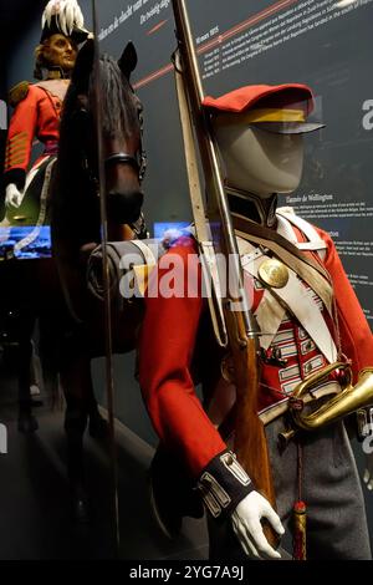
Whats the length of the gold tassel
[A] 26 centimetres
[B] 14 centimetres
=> B
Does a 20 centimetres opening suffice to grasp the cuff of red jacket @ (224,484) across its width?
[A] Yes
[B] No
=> A
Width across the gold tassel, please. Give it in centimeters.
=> 3 centimetres
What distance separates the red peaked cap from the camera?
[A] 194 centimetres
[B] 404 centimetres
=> A
